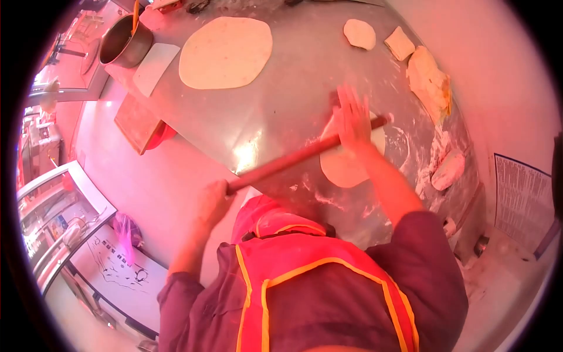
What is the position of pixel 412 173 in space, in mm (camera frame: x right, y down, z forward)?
(421, -18, 532)

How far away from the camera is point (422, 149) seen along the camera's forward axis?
51.5 centimetres

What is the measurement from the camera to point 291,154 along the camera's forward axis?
1.460ft

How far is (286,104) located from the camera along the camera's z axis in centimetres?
40.8

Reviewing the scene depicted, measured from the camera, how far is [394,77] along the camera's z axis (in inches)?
16.55

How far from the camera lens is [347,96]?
38.1cm

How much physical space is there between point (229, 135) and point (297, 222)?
0.272 meters

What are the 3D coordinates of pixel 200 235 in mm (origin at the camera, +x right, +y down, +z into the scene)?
(-186, 116, 318)

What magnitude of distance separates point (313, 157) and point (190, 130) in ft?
1.046

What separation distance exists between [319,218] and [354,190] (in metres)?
0.131

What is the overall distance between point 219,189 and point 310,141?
0.806ft

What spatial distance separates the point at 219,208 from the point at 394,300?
1.170ft

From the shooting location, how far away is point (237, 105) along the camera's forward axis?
384 millimetres

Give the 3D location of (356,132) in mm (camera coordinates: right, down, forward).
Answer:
(147, -105, 388)

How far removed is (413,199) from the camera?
305 millimetres

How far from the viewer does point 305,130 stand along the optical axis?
0.436 metres

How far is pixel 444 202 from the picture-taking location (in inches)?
24.28
